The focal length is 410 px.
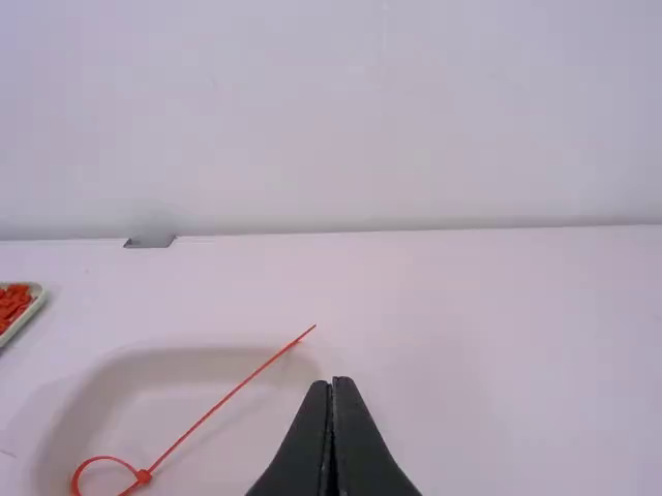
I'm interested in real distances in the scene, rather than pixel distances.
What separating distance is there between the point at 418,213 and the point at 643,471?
0.389 metres

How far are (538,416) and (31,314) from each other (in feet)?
1.610

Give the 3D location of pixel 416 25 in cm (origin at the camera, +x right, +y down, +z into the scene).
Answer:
(9.9, -26.9, 47.6)

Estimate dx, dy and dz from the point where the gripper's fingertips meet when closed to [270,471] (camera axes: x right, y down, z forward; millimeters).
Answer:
(-10, -4, -37)

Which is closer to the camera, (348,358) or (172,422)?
(172,422)

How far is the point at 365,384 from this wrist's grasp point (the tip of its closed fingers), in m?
0.262

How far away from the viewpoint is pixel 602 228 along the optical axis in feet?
1.910

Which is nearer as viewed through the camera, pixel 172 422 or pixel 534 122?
pixel 172 422

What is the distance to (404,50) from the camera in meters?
0.489

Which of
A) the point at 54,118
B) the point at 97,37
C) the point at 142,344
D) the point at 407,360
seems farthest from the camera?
the point at 54,118

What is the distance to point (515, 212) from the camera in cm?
59.5

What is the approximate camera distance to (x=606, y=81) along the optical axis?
1.662 feet

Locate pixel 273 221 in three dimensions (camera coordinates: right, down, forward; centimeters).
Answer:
(-8.6, -4.6, 59.4)

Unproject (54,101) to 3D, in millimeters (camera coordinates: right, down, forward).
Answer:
(-351, -191, 506)

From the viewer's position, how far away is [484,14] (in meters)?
0.471

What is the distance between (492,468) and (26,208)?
660 millimetres

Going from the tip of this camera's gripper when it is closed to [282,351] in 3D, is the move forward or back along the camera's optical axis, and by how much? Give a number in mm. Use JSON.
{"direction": "forward", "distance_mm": 237}

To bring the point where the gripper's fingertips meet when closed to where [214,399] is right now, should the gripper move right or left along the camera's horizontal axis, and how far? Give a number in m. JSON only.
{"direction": "left", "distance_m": 0.096}

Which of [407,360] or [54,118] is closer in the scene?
[407,360]

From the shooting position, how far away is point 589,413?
0.314 metres

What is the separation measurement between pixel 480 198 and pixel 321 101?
26.3 centimetres

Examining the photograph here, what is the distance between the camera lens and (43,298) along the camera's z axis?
0.440 meters

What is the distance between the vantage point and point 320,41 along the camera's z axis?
0.483 m

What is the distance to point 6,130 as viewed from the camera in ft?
1.713

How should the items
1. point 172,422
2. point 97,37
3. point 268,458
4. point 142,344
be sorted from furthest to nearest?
point 97,37 > point 142,344 > point 172,422 > point 268,458

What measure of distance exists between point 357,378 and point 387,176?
0.309 metres

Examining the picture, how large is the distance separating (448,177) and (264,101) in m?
0.268
